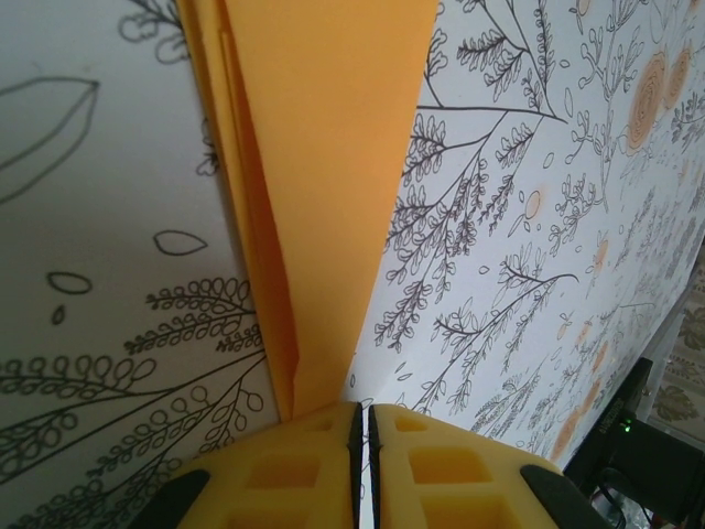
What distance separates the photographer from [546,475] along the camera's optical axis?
0.060m

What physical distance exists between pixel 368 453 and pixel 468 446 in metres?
0.042

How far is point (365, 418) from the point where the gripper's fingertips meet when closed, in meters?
0.007

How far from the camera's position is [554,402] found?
22.7 centimetres

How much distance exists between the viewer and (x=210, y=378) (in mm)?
67

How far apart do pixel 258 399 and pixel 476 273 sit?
0.227ft

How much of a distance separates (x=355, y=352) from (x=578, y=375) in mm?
209

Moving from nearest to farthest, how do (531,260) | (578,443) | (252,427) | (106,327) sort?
(106,327), (252,427), (531,260), (578,443)

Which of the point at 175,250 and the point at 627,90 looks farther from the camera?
the point at 627,90

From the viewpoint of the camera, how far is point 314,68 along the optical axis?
0.197ft

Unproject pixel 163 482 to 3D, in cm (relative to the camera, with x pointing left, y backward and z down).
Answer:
(3.0, -6.6, 3.4)

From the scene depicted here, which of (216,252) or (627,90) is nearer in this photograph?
(216,252)

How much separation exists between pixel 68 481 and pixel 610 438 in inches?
16.04

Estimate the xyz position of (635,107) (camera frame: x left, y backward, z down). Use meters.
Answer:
(-0.111, -0.169, -0.063)

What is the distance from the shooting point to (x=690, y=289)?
53.4 centimetres

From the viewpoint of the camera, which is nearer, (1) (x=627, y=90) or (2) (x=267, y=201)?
(2) (x=267, y=201)

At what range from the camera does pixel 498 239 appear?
0.121 metres

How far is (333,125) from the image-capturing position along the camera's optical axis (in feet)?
0.215

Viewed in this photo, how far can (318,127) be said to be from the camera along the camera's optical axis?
0.209 feet

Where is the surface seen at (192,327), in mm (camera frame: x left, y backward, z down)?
(24, -61, 9)

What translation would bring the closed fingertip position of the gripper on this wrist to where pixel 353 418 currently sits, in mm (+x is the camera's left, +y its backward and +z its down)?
(2, 13, -5)

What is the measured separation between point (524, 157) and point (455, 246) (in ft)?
0.113

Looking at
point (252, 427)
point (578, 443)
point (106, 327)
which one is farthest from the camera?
point (578, 443)

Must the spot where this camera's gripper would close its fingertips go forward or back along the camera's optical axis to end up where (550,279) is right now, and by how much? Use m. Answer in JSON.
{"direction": "forward", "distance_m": 0.068}

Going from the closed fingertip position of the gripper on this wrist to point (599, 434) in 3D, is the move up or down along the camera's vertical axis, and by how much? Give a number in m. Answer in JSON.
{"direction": "down", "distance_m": 0.106}

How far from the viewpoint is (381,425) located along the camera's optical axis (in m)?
0.077

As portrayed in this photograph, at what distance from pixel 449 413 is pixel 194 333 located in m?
0.098
